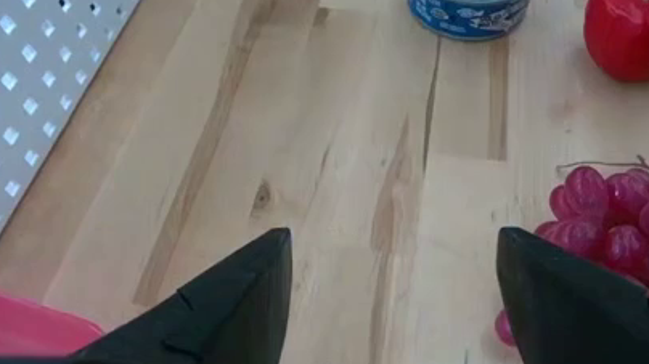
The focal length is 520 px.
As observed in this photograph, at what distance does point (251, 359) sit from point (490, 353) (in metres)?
0.181

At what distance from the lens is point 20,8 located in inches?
10.53

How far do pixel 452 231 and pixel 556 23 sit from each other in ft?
0.574

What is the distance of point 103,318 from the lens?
0.837ft

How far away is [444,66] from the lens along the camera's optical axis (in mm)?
322

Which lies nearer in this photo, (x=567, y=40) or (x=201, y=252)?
(x=201, y=252)

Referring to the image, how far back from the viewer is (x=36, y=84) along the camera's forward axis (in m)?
0.286

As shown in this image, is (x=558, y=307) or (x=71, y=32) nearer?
(x=558, y=307)

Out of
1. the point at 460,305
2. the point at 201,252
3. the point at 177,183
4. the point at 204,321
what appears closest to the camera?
the point at 204,321

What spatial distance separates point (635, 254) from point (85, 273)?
0.253 meters

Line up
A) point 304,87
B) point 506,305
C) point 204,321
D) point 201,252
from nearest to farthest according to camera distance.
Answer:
point 204,321, point 506,305, point 201,252, point 304,87

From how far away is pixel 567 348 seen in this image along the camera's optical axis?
79mm

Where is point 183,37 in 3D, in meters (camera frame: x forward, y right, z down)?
(0.353, -0.095, -0.098)

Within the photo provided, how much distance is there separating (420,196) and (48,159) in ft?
0.698

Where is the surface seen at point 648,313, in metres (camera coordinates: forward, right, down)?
(0.067, 0.043, 0.017)

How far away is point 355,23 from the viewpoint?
0.348 meters

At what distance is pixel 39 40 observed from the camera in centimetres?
28.4

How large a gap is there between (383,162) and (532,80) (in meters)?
0.110

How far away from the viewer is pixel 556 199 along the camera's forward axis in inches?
9.06

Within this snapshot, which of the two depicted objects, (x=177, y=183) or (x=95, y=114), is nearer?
(x=177, y=183)

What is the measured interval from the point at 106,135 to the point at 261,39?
115 mm

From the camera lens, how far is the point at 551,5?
344 millimetres

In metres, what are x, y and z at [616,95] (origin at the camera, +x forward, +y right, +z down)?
(0.300, 0.175, -0.052)
